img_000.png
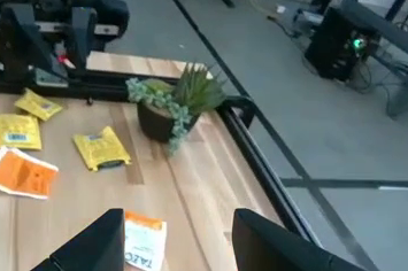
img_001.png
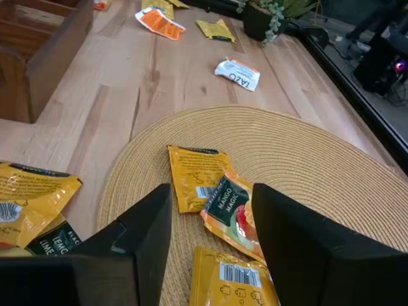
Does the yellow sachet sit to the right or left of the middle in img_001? left
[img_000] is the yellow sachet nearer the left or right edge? left
